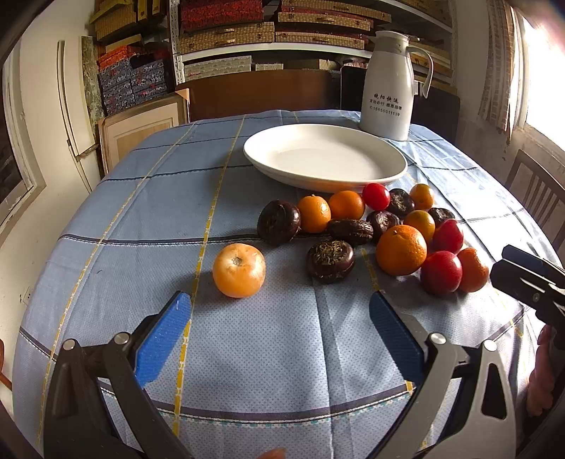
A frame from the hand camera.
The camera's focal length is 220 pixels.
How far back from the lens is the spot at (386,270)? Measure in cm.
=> 17.1
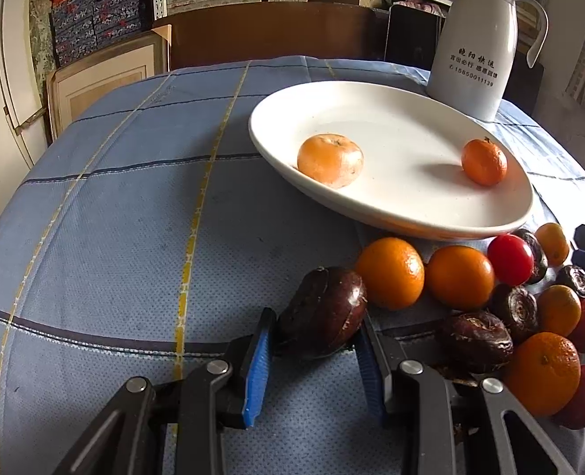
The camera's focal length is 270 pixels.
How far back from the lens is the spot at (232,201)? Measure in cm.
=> 19.2
